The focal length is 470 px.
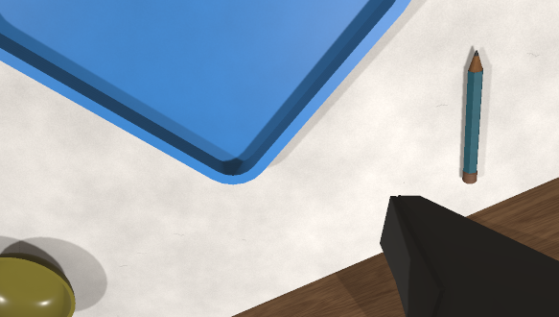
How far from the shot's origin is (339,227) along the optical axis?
1.114ft

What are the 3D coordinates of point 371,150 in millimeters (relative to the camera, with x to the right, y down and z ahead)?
(58, -5, 306)

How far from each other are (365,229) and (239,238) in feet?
0.297

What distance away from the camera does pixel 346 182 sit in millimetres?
319

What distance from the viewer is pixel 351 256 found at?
356mm

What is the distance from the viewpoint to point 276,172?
310 mm

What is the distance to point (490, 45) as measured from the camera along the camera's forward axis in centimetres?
27.4

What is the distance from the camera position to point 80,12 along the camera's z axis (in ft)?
0.790

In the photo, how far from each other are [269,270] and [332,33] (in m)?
0.186

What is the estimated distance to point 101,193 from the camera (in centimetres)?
30.9

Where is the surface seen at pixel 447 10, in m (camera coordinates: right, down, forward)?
(0.089, -0.079, 0.261)

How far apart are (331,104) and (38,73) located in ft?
0.548

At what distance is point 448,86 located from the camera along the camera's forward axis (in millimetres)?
286

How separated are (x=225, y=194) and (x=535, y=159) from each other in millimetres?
202
